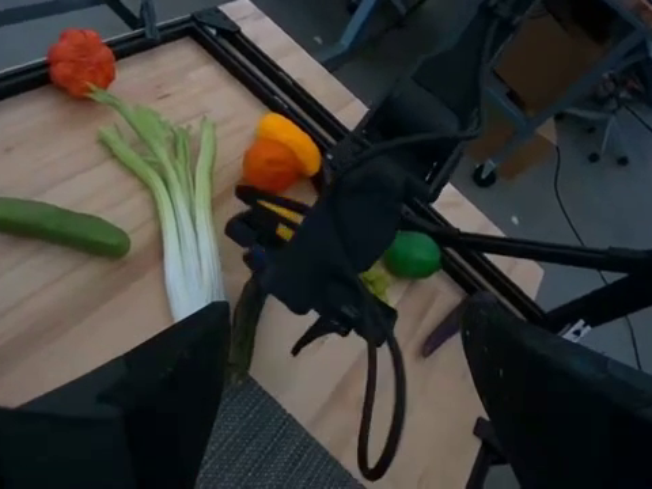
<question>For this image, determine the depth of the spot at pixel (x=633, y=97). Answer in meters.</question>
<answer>3.364</answer>
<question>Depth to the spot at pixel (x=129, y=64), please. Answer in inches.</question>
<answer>24.5</answer>
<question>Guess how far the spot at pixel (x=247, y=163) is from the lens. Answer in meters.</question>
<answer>0.585</answer>
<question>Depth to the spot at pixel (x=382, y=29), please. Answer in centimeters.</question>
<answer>269.0</answer>
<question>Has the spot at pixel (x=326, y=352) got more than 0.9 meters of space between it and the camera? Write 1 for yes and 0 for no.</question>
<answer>0</answer>
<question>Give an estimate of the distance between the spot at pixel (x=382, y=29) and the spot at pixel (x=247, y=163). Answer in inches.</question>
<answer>97.1</answer>
